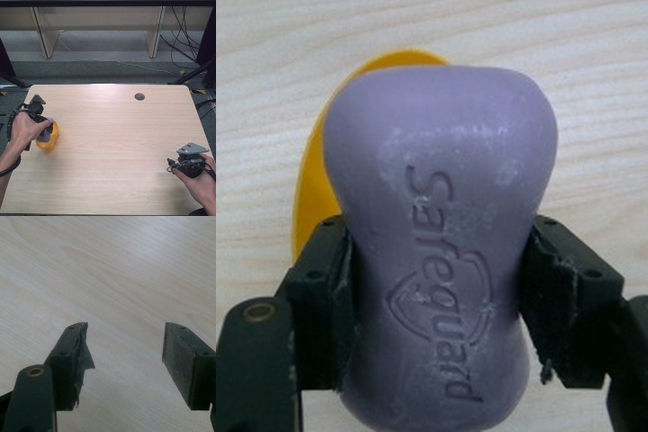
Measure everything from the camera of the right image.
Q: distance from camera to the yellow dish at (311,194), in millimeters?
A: 127 millimeters
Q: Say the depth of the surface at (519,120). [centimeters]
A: 7.4 centimeters
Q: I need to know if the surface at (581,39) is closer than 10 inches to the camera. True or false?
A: True
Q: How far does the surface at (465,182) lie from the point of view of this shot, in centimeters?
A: 7.4 centimeters
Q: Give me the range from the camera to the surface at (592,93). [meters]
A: 0.198 meters
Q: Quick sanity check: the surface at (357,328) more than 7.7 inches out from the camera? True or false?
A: False
